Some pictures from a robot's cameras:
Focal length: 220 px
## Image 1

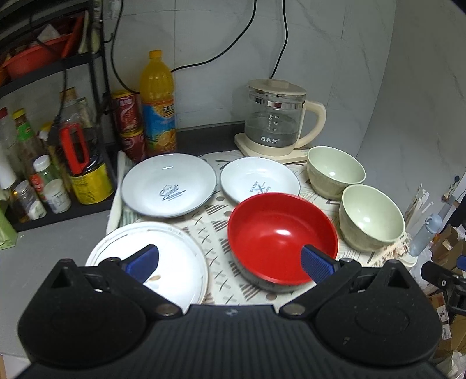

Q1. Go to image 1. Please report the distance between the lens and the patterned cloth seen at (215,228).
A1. 410 mm.

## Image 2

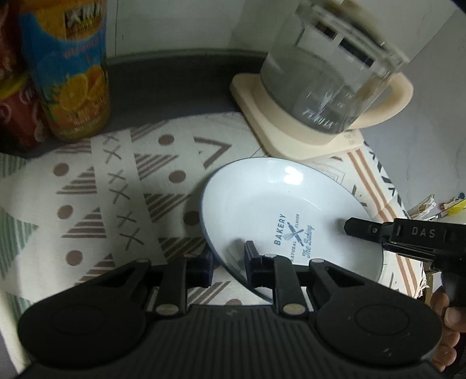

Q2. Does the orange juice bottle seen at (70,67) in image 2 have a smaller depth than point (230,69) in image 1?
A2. Yes.

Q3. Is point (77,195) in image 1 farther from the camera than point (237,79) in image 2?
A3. Yes.

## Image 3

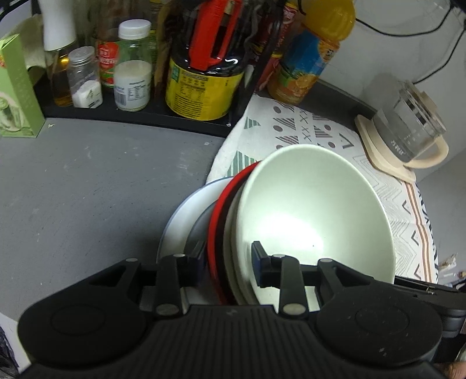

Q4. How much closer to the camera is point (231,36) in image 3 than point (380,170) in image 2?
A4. 166 mm.

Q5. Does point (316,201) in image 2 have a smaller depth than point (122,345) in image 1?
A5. No.

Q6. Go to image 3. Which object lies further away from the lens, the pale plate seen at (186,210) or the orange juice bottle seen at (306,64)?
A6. The orange juice bottle.

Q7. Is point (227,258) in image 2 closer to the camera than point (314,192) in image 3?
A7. Yes.

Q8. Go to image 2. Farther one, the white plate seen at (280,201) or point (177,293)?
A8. The white plate seen at (280,201).

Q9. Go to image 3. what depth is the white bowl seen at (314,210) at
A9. 198 mm.

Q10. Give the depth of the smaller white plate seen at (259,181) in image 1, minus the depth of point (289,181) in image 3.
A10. 335 mm.

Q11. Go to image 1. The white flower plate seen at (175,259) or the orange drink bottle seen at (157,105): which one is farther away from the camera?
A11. The orange drink bottle.

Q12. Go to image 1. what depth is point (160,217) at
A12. 397 mm.

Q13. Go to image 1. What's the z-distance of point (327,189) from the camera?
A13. 459 mm.

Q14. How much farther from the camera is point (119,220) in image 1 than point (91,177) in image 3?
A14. 146 mm.

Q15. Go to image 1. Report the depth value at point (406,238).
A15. 413 mm.

